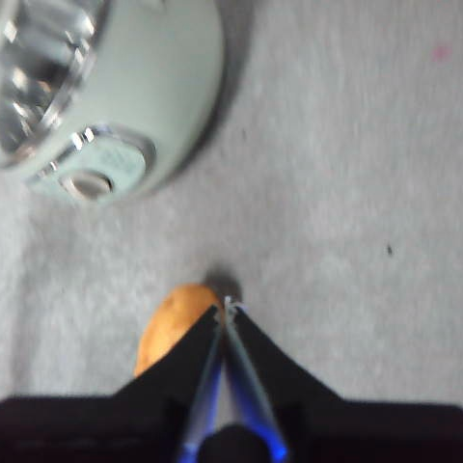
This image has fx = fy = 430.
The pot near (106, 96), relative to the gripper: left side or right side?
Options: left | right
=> left
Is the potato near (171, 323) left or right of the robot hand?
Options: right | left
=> left
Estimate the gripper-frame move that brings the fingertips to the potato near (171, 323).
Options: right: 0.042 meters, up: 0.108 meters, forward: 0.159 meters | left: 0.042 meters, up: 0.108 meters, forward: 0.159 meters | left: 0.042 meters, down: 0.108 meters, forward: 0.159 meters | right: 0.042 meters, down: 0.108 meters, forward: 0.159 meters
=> left: 0.042 meters, down: 0.108 meters, forward: 0.159 meters
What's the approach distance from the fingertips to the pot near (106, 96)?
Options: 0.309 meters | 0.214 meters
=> 0.214 meters
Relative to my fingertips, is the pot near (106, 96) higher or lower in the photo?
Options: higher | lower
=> higher
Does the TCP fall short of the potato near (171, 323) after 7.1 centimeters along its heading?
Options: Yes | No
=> Yes
